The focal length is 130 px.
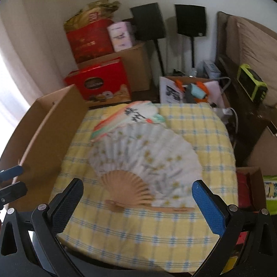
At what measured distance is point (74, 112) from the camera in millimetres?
353

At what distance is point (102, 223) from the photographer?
202 mm

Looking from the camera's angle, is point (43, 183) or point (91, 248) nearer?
point (91, 248)

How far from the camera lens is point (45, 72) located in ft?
1.33

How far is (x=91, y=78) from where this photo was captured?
1.898 feet

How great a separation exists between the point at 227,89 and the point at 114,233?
0.76m

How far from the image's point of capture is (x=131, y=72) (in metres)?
0.63

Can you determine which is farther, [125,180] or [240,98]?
[240,98]

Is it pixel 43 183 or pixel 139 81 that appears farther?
pixel 139 81

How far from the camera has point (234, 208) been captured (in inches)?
2.26

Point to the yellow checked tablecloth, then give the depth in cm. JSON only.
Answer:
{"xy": [145, 232], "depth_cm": 18.2}

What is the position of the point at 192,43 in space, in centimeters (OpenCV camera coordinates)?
(34.8, -62.3, 63.6)

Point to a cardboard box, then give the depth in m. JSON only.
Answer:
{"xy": [41, 132], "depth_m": 0.242}

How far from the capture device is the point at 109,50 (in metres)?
0.56

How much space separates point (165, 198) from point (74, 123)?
31.7 cm

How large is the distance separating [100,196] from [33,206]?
17.3 cm

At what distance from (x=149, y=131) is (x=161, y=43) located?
0.85 meters

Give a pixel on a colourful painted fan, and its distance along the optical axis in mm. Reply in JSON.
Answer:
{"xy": [133, 115], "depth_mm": 348}

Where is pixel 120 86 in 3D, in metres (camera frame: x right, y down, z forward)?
(-0.093, -0.261, 0.621)

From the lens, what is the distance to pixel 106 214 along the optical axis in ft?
0.70
